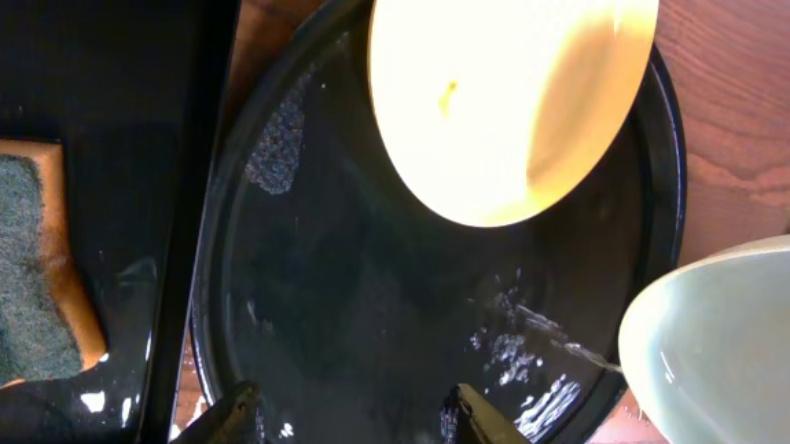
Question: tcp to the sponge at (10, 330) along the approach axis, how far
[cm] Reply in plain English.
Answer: 5.9 cm from the fingertips.

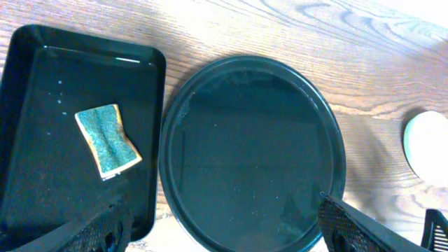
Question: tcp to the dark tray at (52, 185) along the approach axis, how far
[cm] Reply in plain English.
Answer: 15.7 cm from the fingertips.

